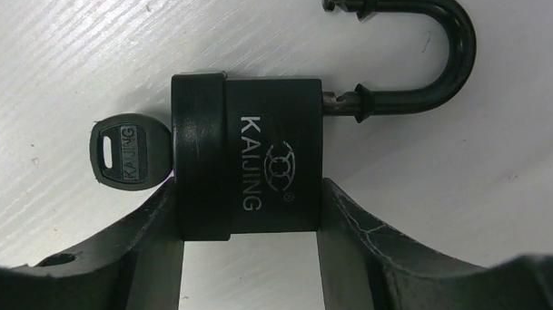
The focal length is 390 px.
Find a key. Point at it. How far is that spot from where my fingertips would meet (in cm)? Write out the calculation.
Where the fingertips would meet: at (252, 185), depth: about 15.0 cm
Key: at (132, 146), depth: about 13.4 cm
Ahead = object depth - fingertip depth = 13.4 - 15.0 = -1.6 cm
Right of the fingertips: about -4.1 cm
Down from the fingertips: about -1.5 cm
Straight-line distance = sqrt(ahead^2 + right^2 + down^2) = sqrt((-1.6)^2 + (-4.1)^2 + (-1.5)^2) = 4.6 cm
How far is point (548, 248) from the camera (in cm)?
15.9
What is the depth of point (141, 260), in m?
0.08
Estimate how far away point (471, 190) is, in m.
0.15
